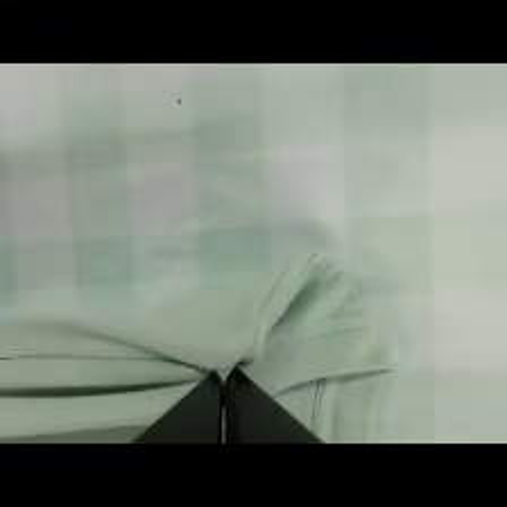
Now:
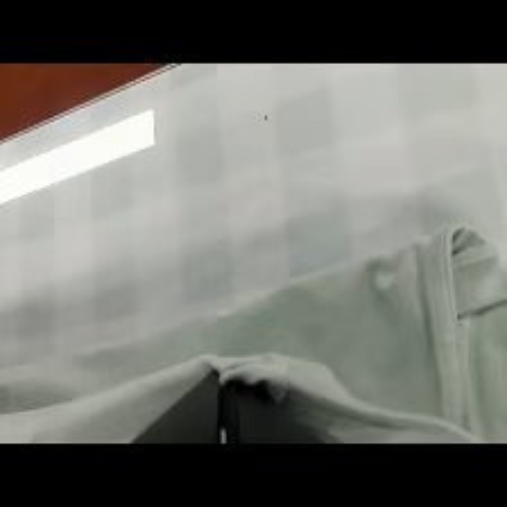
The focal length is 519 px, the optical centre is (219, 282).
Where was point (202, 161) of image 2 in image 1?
[95, 154]
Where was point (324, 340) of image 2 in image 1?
hidden
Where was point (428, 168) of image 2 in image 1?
[357, 214]
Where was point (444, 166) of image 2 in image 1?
[374, 214]
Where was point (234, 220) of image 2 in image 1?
[136, 236]
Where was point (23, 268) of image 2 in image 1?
out of view
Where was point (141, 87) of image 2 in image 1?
out of view
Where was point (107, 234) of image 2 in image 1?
out of view
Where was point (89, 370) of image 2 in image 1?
out of view
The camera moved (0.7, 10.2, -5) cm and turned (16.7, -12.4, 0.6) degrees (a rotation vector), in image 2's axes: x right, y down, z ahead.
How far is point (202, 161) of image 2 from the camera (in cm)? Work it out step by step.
In image 1: (95, 154)
Lens distortion: small
Without the rotation = (95, 154) rotated by (-16.7, 12.4, -0.6) degrees = (212, 310)
Disparity in y = 310 - 161 = 149 px
Pixels from centre = 310 - 282 = 28 px
Depth = (focal length * move down - pixels from centre * move ahead) / disparity = (519 * 10.2 - 28 * (-5)) / 149 = (5293.8 - (-140)) / 149 = 5433.8 / 149 = 36.5 cm
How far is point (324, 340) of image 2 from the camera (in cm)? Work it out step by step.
In image 1: hidden, so can't triangulate
Estimated depth ≈ 30.1 cm
